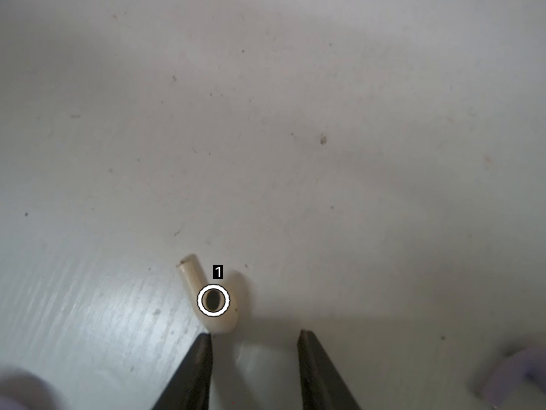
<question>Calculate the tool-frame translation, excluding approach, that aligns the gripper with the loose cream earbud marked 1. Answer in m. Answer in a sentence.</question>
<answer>0.015 metres left and 0.010 metres up should do it.</answer>
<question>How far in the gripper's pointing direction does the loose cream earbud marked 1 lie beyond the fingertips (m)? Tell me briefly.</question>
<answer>Roughly 0.012 metres ahead of the tips.</answer>
